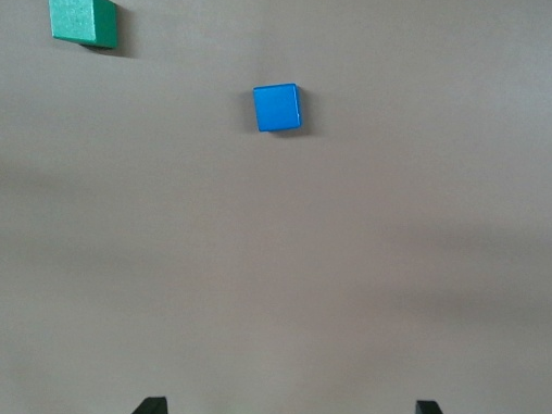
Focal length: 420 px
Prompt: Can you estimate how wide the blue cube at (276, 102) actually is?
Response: 51 mm

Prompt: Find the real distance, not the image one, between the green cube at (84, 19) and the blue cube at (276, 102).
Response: 225 mm

